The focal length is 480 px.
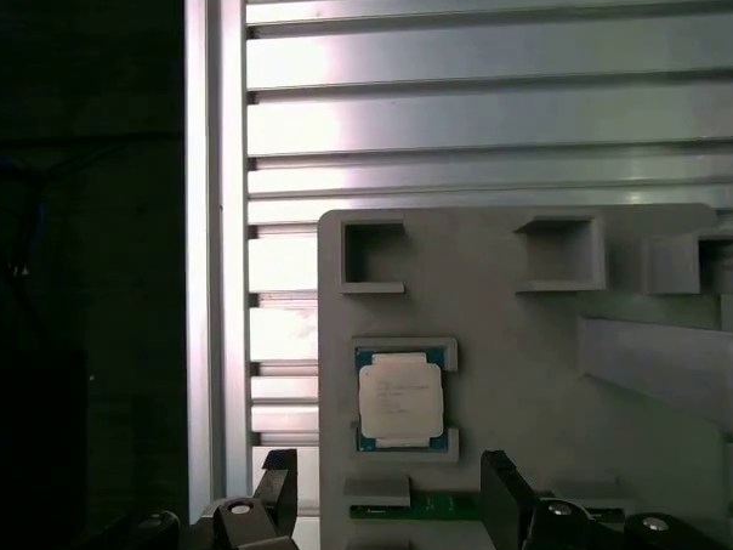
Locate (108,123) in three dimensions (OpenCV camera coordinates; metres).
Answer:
(-0.625, -0.368, 1.151)

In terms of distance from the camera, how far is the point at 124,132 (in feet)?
3.761

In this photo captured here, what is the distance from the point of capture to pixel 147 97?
1.147 m

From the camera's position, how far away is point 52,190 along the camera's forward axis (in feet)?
3.781

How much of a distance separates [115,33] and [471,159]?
1.228 metres

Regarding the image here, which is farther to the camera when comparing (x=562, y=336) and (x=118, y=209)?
(x=118, y=209)

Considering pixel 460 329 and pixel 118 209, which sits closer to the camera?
pixel 460 329

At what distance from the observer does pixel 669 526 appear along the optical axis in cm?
10.1

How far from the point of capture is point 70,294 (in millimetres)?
1138

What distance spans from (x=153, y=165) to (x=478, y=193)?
106.0cm

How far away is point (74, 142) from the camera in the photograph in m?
1.006

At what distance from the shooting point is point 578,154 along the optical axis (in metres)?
0.272

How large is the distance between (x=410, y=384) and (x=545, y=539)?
15.1 centimetres

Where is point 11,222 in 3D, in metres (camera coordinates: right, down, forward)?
(-0.821, -0.121, 1.091)

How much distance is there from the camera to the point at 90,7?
116.6 centimetres

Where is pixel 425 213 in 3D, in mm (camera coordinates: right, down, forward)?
(33, -35, 270)

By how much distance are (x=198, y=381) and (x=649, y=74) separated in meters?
0.312

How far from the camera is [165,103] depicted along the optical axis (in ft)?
3.756

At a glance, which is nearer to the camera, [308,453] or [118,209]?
[308,453]

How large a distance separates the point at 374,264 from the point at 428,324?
0.045 meters

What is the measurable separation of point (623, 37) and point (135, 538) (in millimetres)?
322
